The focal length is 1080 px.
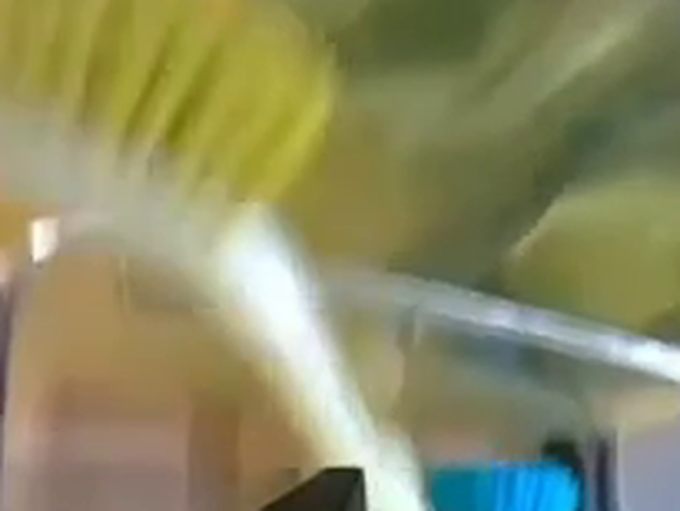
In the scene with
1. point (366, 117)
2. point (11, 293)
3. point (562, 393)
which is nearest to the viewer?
point (11, 293)

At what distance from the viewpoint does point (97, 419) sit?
0.29m

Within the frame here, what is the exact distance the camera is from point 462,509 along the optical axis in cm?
27.3

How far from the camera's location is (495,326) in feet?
0.84

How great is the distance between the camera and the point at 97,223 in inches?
7.73

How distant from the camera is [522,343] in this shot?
267 millimetres

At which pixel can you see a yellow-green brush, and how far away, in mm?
[137, 91], 193 mm

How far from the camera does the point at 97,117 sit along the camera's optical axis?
192 mm

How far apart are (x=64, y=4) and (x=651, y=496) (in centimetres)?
24.3

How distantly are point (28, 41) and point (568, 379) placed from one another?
0.17 metres

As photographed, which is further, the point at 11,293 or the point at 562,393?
the point at 562,393

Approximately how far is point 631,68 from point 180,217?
8.7 cm

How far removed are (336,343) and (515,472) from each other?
0.202ft

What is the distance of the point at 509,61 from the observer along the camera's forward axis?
0.724 feet

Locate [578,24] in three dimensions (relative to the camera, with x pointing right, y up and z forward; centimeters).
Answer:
(4.6, 4.3, 20.1)

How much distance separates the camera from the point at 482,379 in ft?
0.94

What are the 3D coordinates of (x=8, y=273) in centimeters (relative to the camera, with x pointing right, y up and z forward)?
(-5.3, -0.3, 18.5)

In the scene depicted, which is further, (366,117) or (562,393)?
(562,393)
